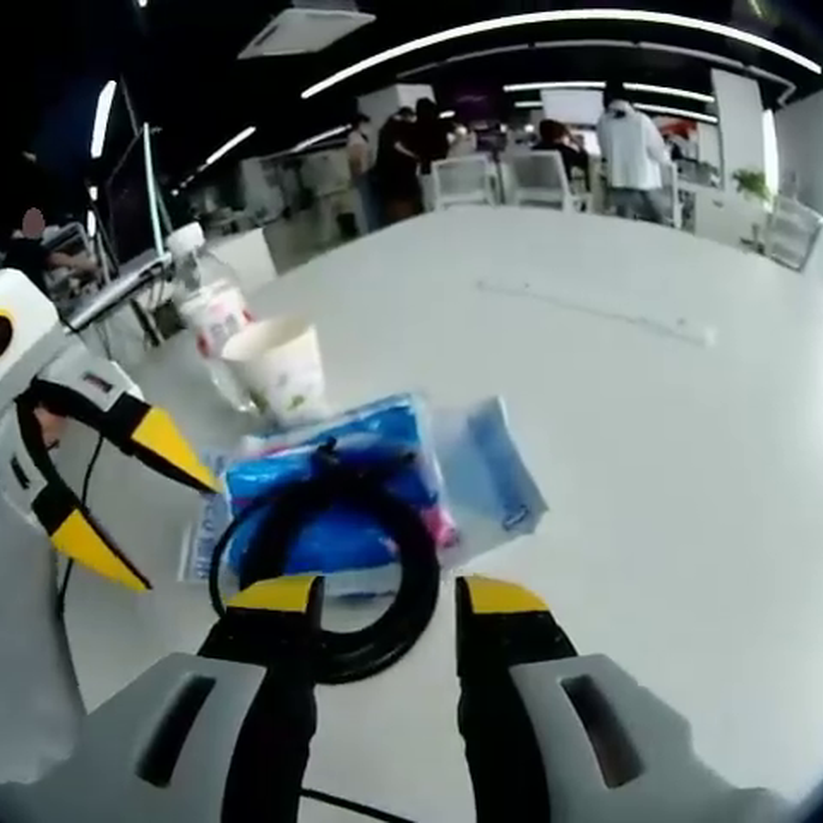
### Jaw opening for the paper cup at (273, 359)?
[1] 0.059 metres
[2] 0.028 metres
1

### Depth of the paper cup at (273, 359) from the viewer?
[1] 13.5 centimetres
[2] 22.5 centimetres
2

